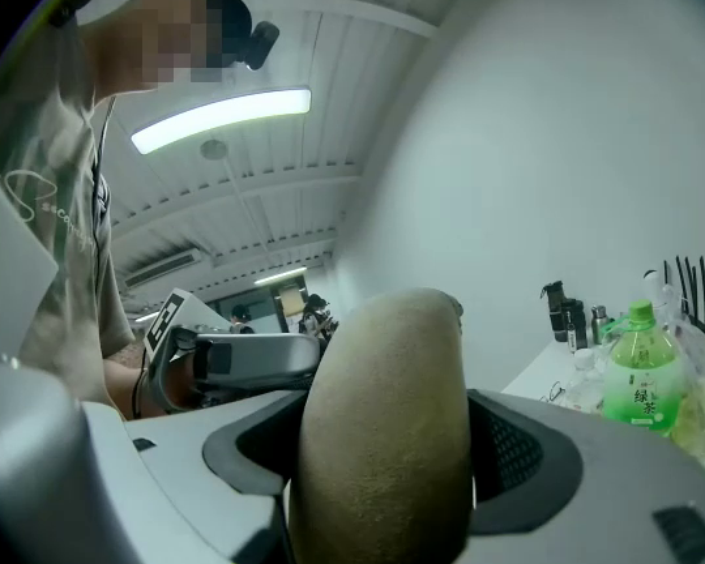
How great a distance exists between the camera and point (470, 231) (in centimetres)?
106.4

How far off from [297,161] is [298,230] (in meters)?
1.711

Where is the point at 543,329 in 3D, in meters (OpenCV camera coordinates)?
(0.971, 0.235, 0.711)

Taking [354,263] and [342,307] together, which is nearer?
[354,263]

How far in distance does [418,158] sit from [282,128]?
1258 mm

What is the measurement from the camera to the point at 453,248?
1242 mm

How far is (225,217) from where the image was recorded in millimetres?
2542

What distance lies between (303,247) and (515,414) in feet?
14.977

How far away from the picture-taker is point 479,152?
0.837 meters

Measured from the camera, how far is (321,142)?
1858mm

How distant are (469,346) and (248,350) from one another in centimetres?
158.1

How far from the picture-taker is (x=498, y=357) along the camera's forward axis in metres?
1.040

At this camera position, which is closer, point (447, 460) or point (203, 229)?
point (447, 460)

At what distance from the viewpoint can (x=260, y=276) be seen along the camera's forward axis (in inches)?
194.65

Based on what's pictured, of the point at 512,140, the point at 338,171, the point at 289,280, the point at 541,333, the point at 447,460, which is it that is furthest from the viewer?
the point at 289,280

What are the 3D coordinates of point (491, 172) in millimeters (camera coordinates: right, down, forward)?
(705, -592, 813)

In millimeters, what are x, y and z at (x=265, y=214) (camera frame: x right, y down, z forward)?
(-1314, -1008, 2850)

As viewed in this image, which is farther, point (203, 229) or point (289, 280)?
point (289, 280)

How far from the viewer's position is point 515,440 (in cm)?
4.6

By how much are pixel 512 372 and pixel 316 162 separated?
106.69 inches

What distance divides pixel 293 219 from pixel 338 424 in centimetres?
349.4

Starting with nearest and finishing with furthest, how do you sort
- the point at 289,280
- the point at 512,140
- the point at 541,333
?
the point at 512,140, the point at 541,333, the point at 289,280

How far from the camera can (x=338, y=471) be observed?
0.062m
